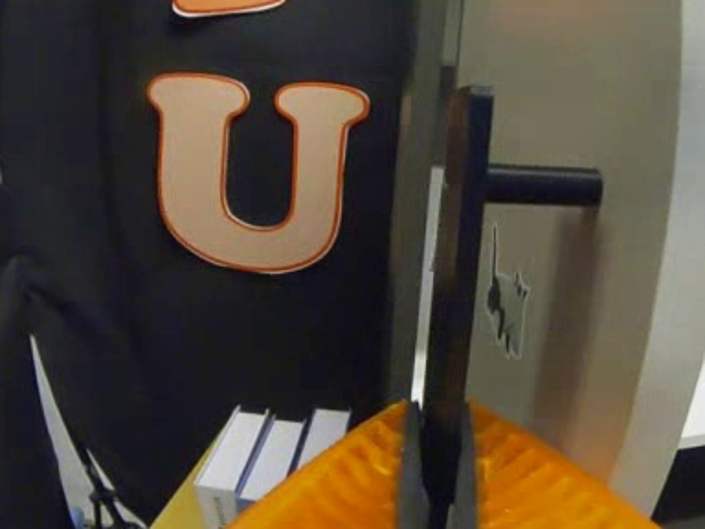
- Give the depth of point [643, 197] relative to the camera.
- 9.2 cm
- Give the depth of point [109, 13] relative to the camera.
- 39.7 cm
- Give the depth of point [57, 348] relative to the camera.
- 48.3 cm
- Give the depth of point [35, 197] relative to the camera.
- 43.6 cm
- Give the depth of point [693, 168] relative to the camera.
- 8.1 cm
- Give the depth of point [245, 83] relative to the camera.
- 41.0 cm
